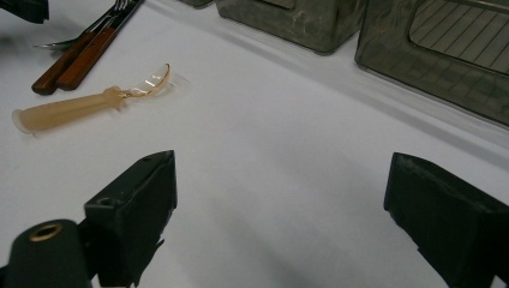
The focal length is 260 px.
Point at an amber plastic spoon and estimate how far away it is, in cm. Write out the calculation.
Pixel: (77, 108)
Edge pixels: (16, 125), (168, 77)
Size in pixels = sqrt((168 - 16)^2 + (125 - 77)^2) = 159 px
True size: about 12.4 cm
Depth = focal length * true size / size in pixels = 260 * 12.4 / 159 = 20.3 cm
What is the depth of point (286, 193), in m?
0.151
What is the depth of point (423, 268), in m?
0.118
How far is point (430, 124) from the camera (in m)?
0.165
